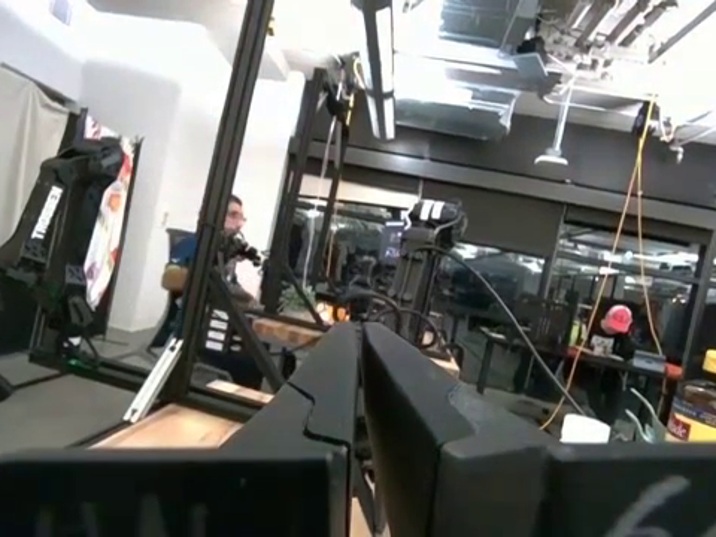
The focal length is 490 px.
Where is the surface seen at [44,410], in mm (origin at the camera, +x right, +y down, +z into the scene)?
(-1822, 828, 2679)

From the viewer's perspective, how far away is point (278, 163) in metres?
3.99

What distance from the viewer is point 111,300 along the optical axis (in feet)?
12.20

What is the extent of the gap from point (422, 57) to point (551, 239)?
217.0 centimetres

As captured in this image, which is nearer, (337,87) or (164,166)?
(337,87)

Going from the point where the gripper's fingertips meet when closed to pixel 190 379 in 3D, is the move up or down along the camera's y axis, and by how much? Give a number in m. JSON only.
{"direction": "down", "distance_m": 0.172}

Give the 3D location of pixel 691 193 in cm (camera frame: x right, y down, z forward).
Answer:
(302.6, -68.6, 463.6)

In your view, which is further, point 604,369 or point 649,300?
point 649,300

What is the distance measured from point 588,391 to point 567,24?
2863 mm

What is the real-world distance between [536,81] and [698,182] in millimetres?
2061

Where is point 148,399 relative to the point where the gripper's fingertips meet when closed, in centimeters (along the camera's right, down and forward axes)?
(-32.6, 18.3, 61.8)

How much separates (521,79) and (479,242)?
1575mm

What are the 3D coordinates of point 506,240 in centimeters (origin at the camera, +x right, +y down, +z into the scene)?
(140.8, -26.5, 477.9)

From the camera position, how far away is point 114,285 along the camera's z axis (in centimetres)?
374.2

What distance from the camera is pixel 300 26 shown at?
3.60 m

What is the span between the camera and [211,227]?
788mm

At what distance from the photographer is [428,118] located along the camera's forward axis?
15.164 ft

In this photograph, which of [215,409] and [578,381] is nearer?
[215,409]

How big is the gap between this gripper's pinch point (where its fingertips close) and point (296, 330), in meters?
1.77

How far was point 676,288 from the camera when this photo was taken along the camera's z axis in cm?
462.4

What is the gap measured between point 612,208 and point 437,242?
458.2cm

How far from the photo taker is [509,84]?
12.563 feet

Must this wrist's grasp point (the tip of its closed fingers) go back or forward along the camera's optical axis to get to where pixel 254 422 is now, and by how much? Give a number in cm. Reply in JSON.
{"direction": "back", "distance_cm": 4.6}

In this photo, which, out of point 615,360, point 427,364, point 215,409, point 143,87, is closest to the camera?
point 427,364

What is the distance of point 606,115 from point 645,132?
368 mm

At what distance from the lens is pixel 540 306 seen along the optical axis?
14.986 ft

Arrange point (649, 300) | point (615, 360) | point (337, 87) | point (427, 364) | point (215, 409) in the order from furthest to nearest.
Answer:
point (649, 300) → point (615, 360) → point (337, 87) → point (215, 409) → point (427, 364)
